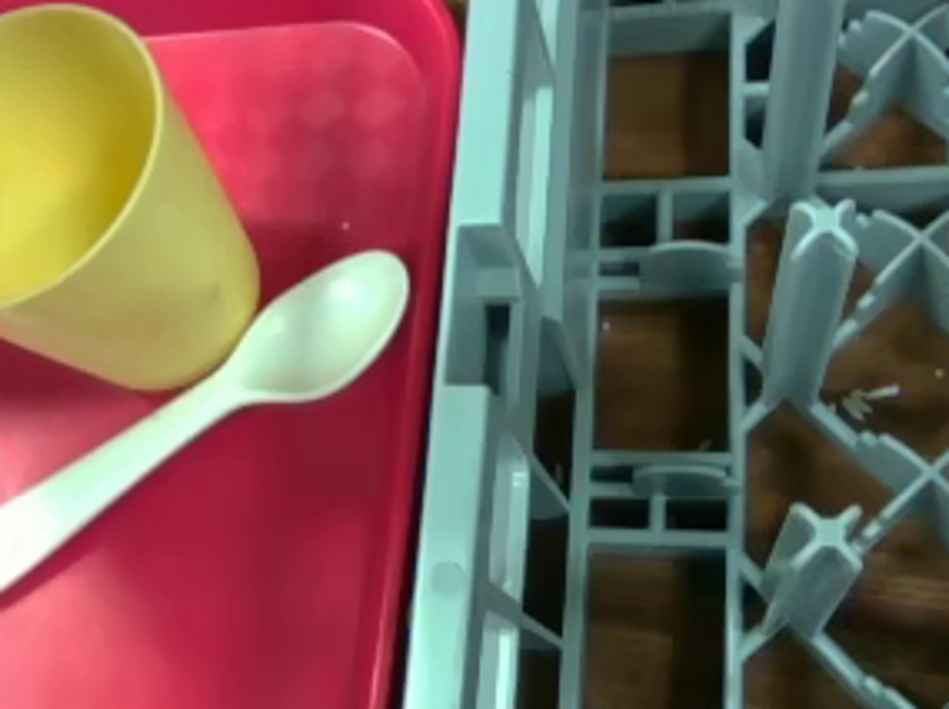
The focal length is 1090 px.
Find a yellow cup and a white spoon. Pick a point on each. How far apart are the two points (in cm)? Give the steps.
Yellow cup: at (128, 291), depth ≈ 24.6 cm
White spoon: at (321, 334), depth ≈ 29.1 cm
Difference across the image ≈ 4.1 cm
Depth difference = 29.1 − 24.6 = 4.5 cm
Total distance = √(difference across the image² + depth difference²) = √(4.1² + 4.5²) = 6.1 cm
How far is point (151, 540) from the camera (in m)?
0.298
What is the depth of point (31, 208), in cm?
27.6
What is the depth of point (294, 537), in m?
0.287
